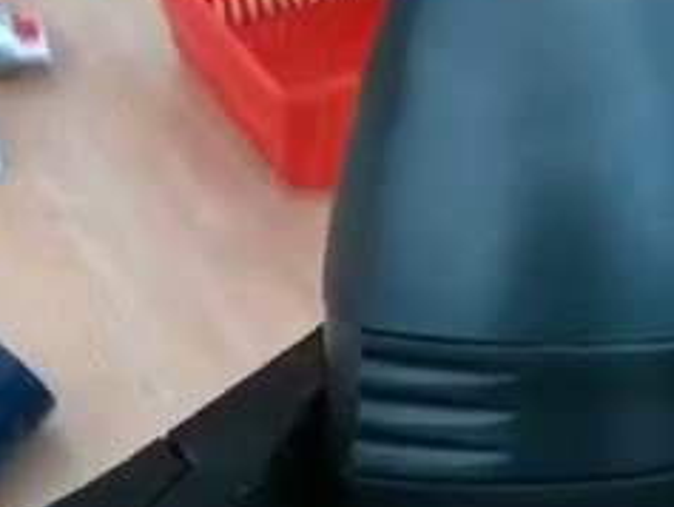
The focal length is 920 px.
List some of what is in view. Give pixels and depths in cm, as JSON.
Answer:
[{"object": "dark grey roll-on deodorant", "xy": [573, 226], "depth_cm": 6.9}]

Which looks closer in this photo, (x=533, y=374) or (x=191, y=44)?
(x=533, y=374)

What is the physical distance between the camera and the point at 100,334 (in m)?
0.295

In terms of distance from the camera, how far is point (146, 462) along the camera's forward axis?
2.86 inches

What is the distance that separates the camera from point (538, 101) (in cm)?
7.3

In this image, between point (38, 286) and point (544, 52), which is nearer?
point (544, 52)

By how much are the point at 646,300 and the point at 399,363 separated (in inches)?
0.78

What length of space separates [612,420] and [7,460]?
22.4 centimetres

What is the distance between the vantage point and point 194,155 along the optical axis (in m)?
0.356

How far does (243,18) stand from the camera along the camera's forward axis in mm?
388

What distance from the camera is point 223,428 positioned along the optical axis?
79mm

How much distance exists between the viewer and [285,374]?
3.58 inches

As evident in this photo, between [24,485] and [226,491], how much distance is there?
0.685ft

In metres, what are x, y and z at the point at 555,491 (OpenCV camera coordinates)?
(0.017, 0.018, 0.068)

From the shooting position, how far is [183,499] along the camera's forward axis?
66 millimetres

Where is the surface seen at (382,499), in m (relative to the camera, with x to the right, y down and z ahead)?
(0.004, 0.019, 0.073)

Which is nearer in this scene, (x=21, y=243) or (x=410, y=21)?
(x=410, y=21)

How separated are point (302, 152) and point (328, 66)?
0.296 feet
